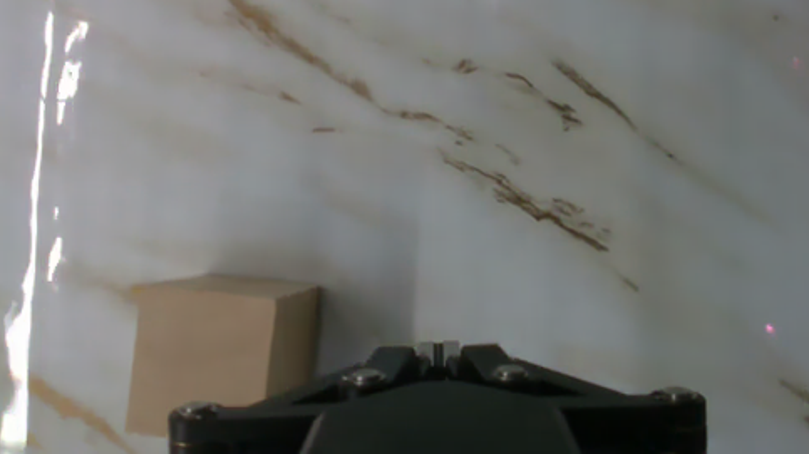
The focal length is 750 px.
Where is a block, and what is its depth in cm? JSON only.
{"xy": [221, 350], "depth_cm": 29.4}
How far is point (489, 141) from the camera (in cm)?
34.7
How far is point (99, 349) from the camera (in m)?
0.358
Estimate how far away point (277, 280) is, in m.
0.345
